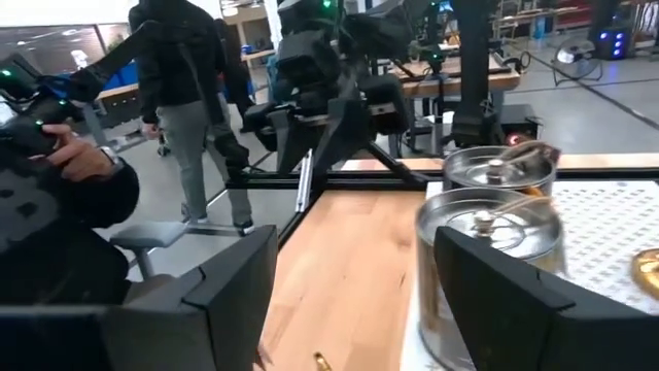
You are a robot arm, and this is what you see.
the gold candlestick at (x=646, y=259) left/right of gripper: right
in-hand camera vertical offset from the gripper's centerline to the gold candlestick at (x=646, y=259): down by 9 cm
